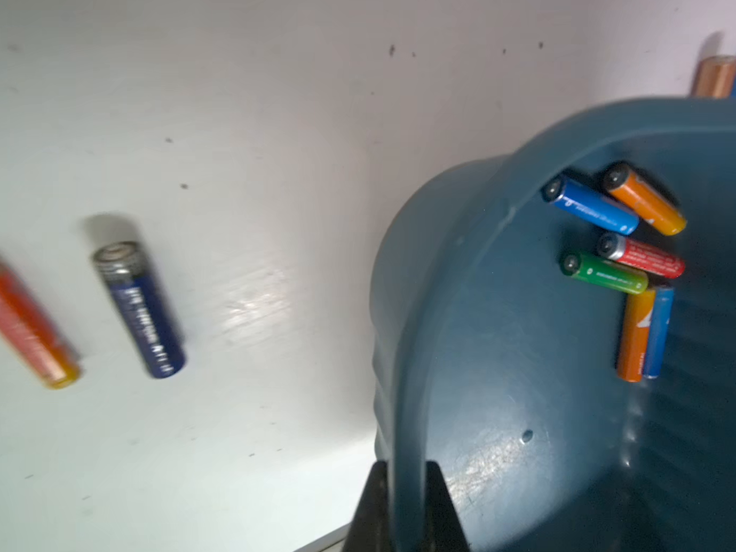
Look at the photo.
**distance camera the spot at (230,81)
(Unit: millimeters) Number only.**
112

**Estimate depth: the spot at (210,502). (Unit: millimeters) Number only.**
206

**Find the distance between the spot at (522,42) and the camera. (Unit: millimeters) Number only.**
126

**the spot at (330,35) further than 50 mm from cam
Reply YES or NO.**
YES

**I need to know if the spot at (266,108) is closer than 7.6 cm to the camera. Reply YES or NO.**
NO

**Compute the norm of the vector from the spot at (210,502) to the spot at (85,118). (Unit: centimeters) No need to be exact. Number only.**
18

